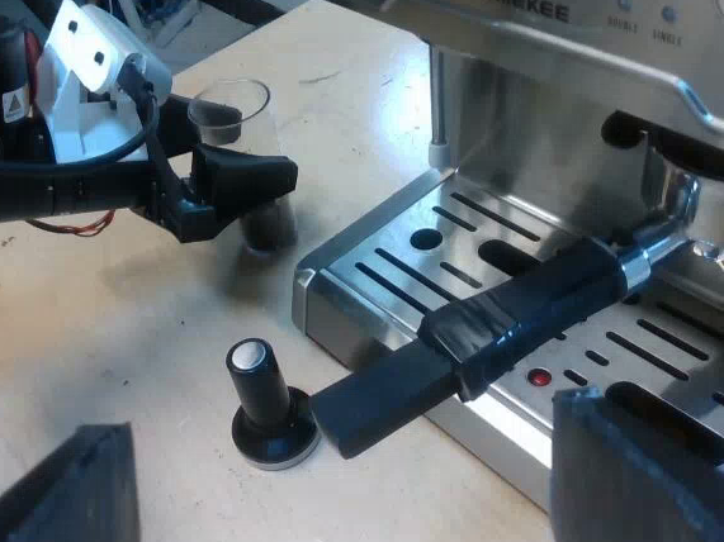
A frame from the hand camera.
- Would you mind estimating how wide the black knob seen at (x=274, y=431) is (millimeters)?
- 40 mm
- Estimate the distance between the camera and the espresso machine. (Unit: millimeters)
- 447 mm
